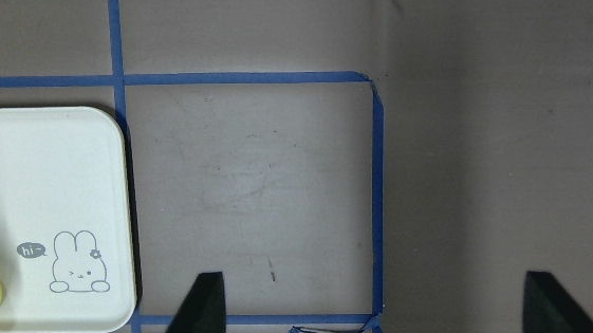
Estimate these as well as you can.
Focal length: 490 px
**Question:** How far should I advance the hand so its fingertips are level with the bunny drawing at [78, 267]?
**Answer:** around 30.2 cm

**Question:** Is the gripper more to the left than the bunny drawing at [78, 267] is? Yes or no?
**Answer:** no

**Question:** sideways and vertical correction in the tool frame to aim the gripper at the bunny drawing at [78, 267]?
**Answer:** left 27.1 cm, down 13.6 cm

